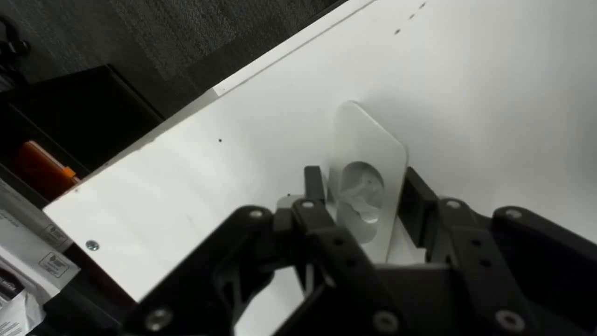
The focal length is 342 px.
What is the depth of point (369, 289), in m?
0.076
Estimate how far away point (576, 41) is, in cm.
13.9
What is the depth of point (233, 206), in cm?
18.4
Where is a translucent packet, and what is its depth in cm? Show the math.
Location: (373, 135)
Opposite edges: (328, 177), (401, 187)
Size in pixels = √((401 - 328)² + (187 - 177)²) = 74 px
True size ≈ 3.5 cm
Distance = focal length × true size / size in pixels = 342 × 3.5 / 74 = 16.2 cm
